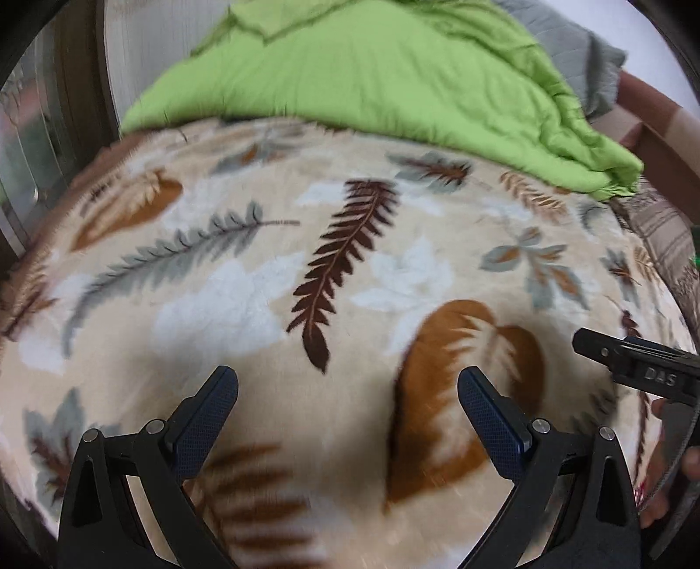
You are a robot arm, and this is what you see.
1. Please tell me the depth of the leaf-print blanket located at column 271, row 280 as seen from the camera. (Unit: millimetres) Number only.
187
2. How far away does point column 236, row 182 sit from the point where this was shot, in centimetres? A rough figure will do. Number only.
26
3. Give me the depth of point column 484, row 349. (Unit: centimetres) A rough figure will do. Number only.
18
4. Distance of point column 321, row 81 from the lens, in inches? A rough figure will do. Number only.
14
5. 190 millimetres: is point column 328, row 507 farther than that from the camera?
No.
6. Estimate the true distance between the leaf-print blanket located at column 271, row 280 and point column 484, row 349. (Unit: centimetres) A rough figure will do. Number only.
16
